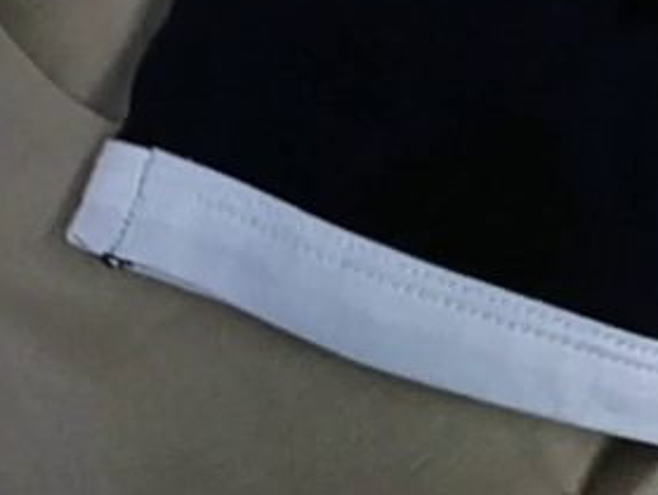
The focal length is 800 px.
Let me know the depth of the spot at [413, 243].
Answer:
around 13.6 centimetres
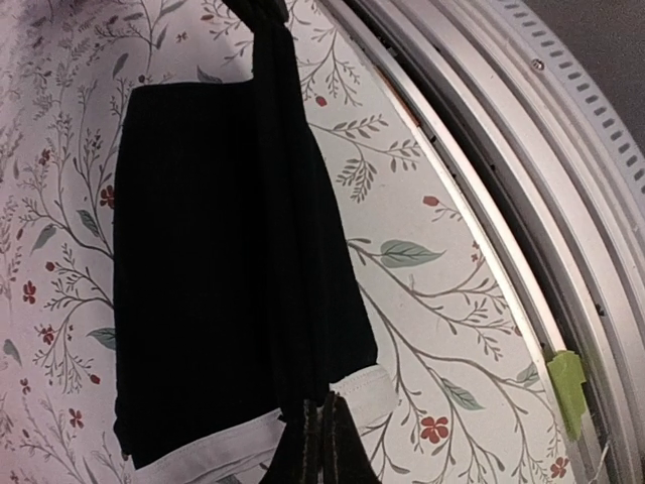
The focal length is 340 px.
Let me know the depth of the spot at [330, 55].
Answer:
around 20.4 centimetres
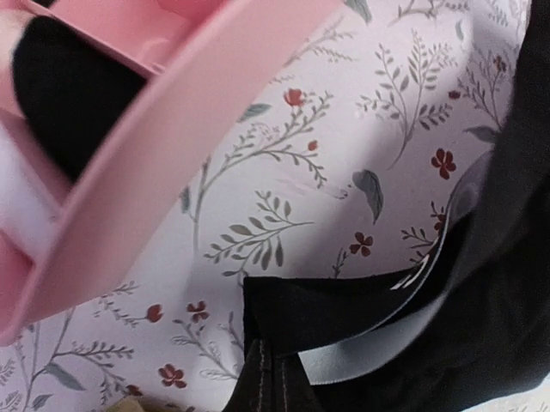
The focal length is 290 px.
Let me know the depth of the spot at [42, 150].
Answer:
around 10.5 centimetres
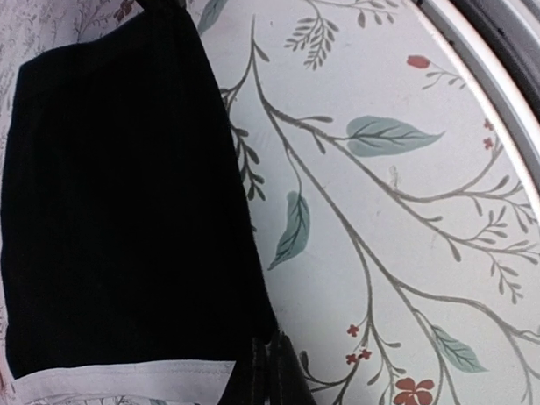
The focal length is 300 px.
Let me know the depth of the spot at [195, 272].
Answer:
around 10.8 centimetres
